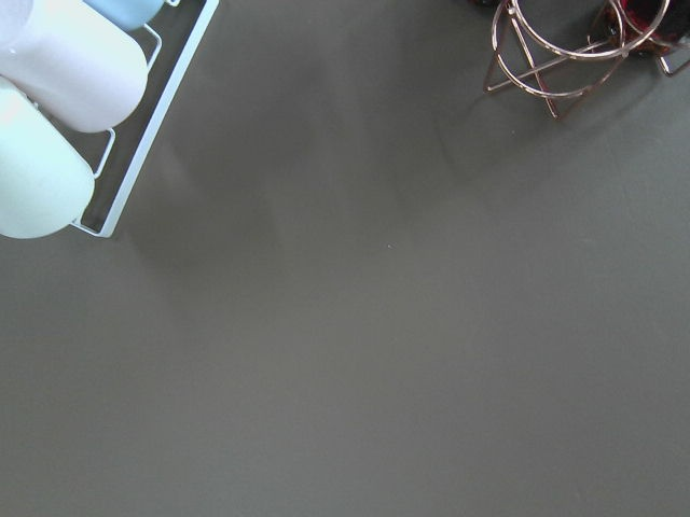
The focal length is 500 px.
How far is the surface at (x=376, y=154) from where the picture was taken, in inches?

15 in

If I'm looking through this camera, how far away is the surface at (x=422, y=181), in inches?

15 in

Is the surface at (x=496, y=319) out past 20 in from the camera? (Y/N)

N

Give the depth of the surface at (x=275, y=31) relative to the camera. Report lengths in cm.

40 cm

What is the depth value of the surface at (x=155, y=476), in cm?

39 cm

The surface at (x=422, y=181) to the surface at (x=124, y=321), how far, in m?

0.26 m

